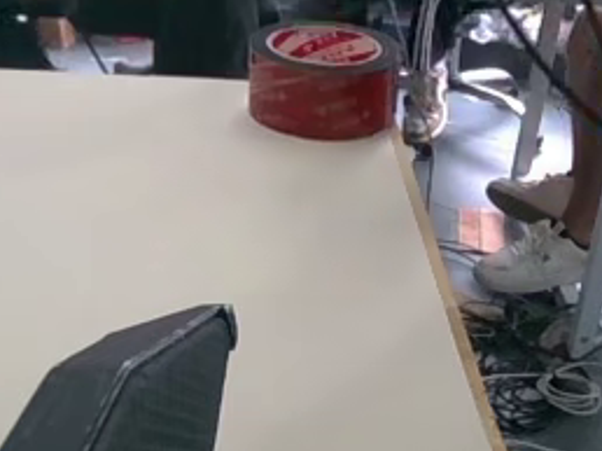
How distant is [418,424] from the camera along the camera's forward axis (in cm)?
36.6

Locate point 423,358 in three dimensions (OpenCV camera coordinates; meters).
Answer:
(0.055, 0.059, 0.404)

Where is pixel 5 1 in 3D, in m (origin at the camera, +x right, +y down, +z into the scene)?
(-0.310, -0.239, 1.050)

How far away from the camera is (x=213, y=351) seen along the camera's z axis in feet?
0.319

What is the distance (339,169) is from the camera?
0.569m

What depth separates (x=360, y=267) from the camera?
1.546 feet

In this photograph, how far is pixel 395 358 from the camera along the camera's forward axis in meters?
0.404

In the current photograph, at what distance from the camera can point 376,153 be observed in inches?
23.29

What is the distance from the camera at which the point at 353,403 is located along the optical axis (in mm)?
377

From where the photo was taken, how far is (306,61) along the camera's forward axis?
608mm

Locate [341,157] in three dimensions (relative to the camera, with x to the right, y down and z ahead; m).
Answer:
(0.027, -0.042, 0.583)

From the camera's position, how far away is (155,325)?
0.313 ft
